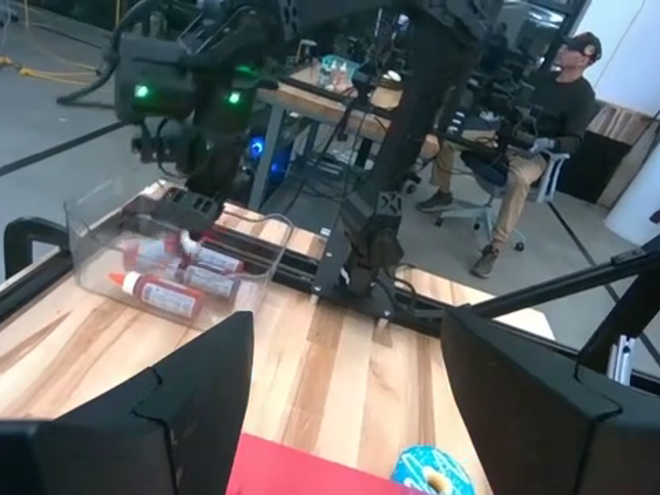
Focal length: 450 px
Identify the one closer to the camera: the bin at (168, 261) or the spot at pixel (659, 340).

the bin at (168, 261)

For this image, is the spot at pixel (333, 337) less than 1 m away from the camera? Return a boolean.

true

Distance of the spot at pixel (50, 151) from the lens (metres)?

approximately 2.603 m

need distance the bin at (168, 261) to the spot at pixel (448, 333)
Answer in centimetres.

approximately 53.2 cm

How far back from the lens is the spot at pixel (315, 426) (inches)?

approximately 18.6 in

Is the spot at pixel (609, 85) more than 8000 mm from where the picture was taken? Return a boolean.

false

